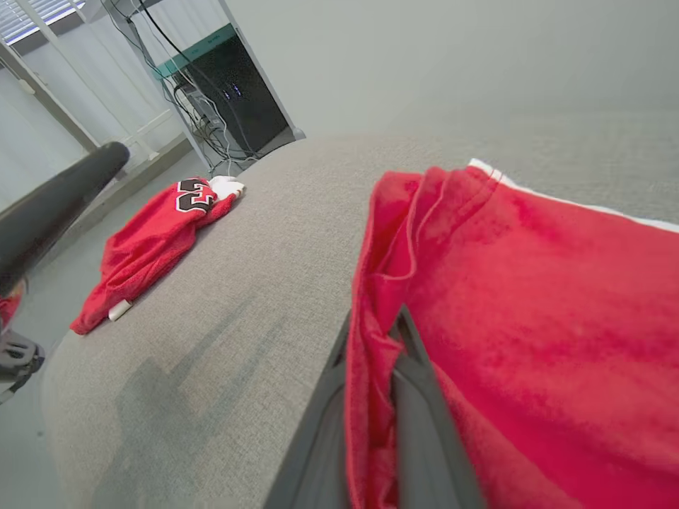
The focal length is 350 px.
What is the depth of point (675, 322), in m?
0.104
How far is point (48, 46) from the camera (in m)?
1.696
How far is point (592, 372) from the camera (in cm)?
10.7
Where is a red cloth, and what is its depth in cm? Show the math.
Location: (146, 248)
Endpoints: (123, 228), (165, 273)
Span in pixels = √((165 - 123)² + (273 - 228)²) = 62 px
Actual span ≈ 7.0 cm
Depth = focal length × actual span / span in pixels = 350 × 7.0 / 62 = 39.5 cm
